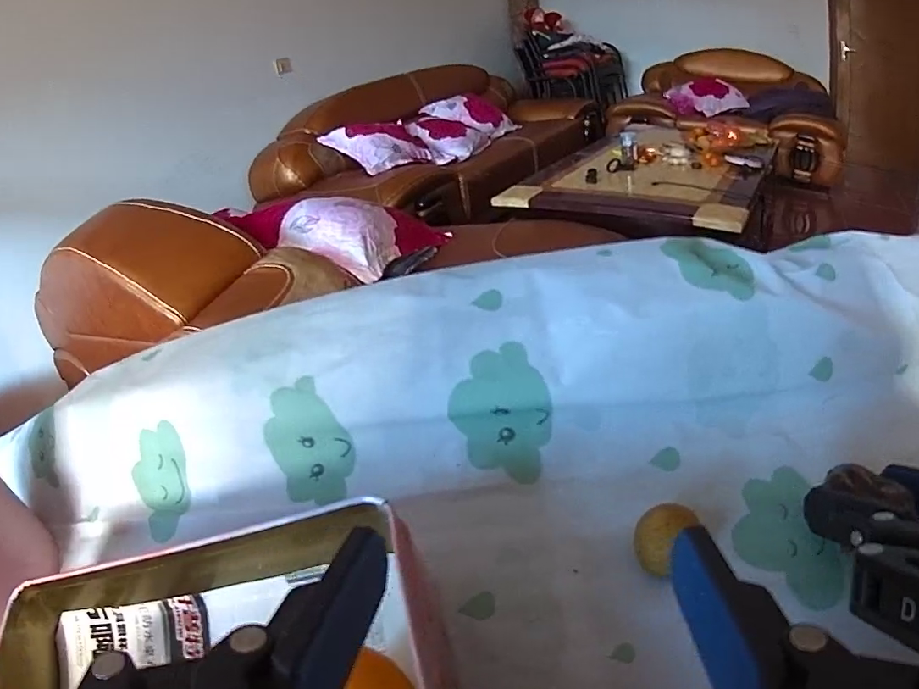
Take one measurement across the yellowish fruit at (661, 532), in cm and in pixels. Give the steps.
Actual size ≈ 2.6 cm
Edges: (642, 566), (679, 504)
Size in the image = √((679 - 642)² + (566 - 504)²) = 72 px
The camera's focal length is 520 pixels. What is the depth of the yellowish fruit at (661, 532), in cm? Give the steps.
Distance = focal length · actual size / size in the image = 520 · 2.6 / 72 = 18.8 cm
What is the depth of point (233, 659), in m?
0.065
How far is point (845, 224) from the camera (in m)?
2.333
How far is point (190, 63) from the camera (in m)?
1.608
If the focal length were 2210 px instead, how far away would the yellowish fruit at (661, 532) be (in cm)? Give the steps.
Distance = focal length · actual size / size in the image = 2210 · 2.6 / 72 = 79.8 cm
